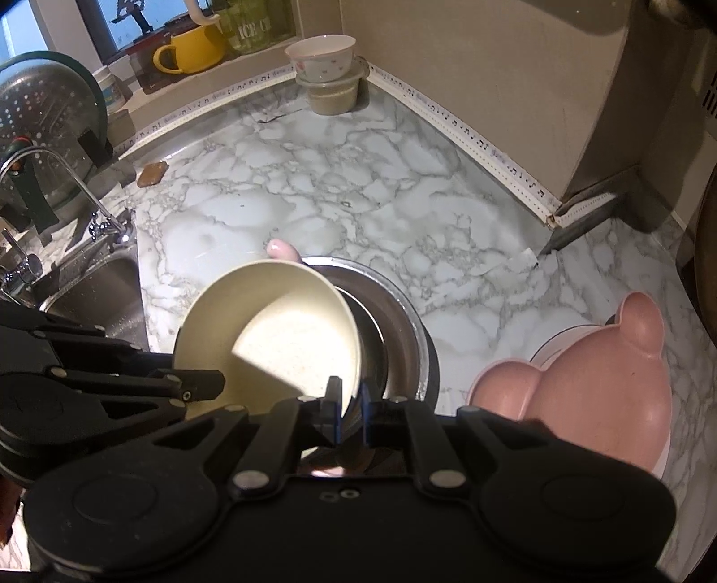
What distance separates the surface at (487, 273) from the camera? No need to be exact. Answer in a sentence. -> The depth at the surface at (487, 273) is 13 inches.
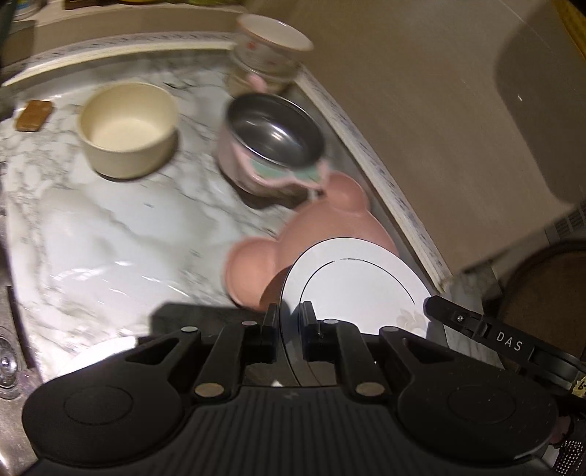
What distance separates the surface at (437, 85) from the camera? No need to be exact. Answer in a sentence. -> The depth at the surface at (437, 85) is 10 inches.
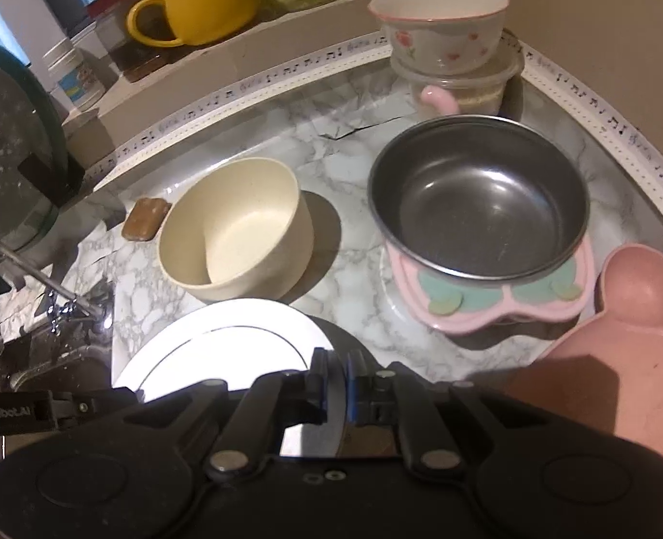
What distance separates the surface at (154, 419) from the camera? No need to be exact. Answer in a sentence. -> The depth at the surface at (154, 419) is 3 inches.
